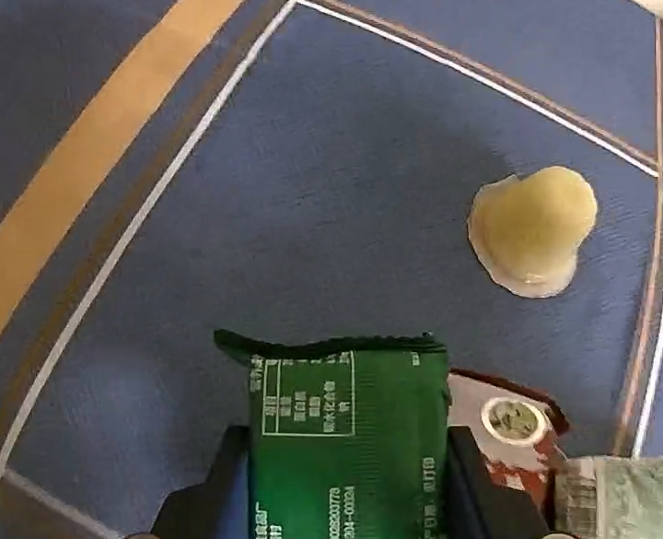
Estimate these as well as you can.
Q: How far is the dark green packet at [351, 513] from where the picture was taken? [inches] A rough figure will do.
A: Approximately 4 inches.
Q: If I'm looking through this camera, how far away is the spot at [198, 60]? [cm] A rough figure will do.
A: Approximately 22 centimetres.
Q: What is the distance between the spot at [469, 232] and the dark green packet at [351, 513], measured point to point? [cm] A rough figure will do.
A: Estimated: 13 centimetres.
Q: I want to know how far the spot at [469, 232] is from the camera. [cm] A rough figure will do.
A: The depth is 21 centimetres.
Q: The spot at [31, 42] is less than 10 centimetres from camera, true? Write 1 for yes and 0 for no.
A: 0
